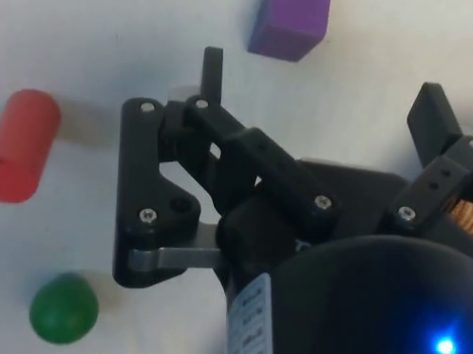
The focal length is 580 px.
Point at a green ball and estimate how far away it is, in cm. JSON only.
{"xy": [64, 314], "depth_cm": 37.1}
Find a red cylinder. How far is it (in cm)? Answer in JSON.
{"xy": [9, 170], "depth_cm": 26.8}
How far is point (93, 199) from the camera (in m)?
0.361
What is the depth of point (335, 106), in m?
0.335
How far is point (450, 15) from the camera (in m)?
0.305
